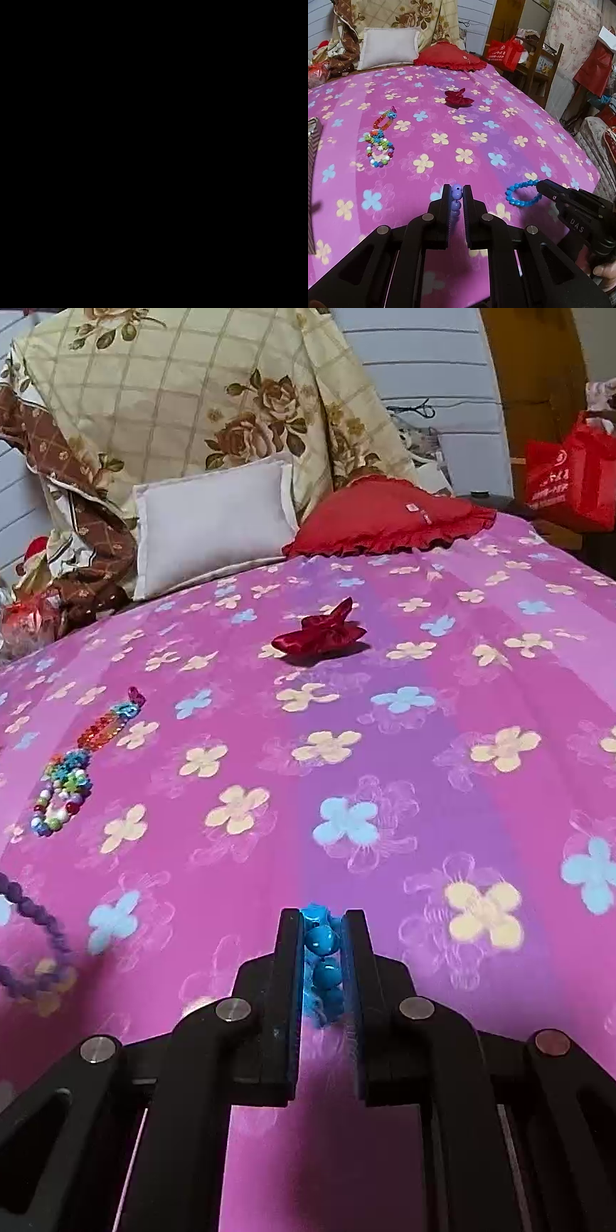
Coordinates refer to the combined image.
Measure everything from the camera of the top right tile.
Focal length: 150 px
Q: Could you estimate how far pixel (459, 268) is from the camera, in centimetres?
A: 15.5 cm
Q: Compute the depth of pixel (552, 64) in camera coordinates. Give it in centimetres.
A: 101.1 cm
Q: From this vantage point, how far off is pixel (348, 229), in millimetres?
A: 146 mm
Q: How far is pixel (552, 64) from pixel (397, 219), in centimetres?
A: 160.0 cm
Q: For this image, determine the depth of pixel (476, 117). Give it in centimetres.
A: 39.4 cm
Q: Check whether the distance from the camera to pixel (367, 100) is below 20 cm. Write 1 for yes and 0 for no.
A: 0
